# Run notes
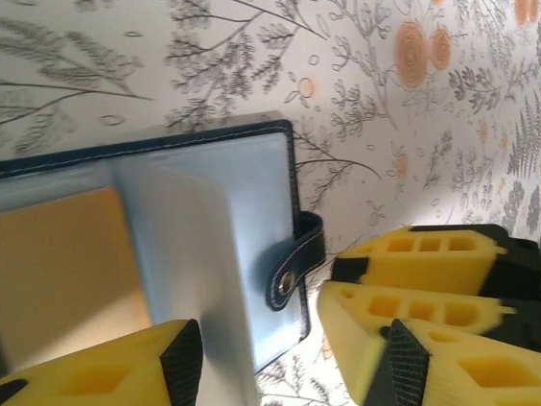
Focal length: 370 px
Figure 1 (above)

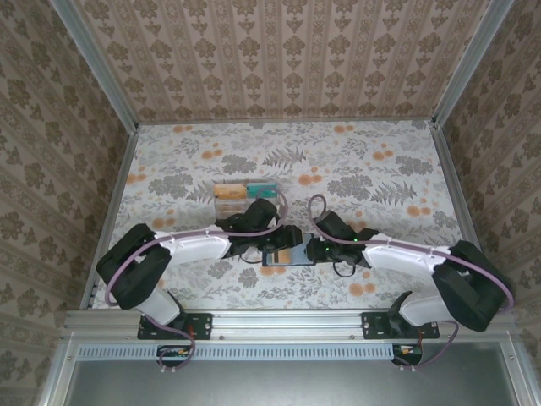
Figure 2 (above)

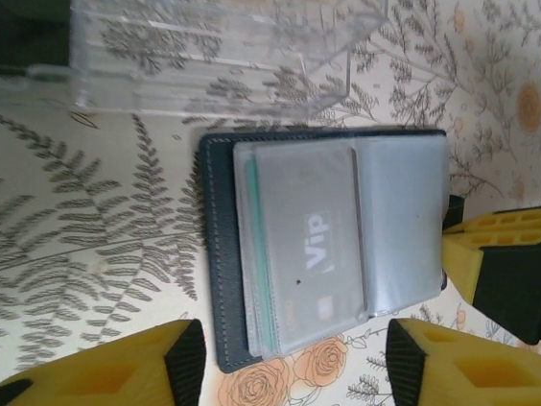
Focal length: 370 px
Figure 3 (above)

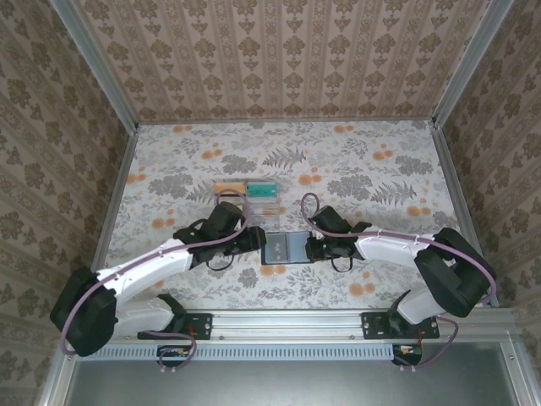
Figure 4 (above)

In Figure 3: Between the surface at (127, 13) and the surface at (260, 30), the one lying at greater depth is the surface at (260, 30).
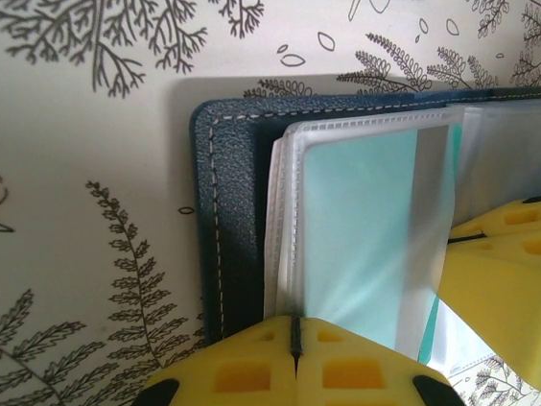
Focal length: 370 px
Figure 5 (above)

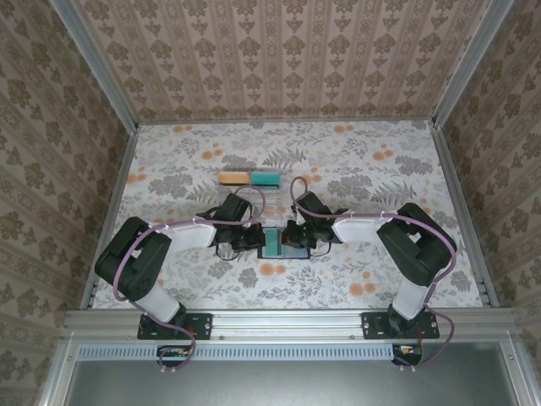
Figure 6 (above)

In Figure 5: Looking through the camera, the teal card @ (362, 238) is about 9.5cm away.
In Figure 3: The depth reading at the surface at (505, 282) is 18.4cm.
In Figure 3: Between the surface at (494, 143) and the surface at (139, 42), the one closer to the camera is the surface at (139, 42).
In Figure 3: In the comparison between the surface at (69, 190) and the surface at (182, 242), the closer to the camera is the surface at (69, 190).
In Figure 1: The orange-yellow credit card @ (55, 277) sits 10.3cm from the camera.
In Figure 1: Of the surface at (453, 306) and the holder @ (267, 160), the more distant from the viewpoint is the holder @ (267, 160).
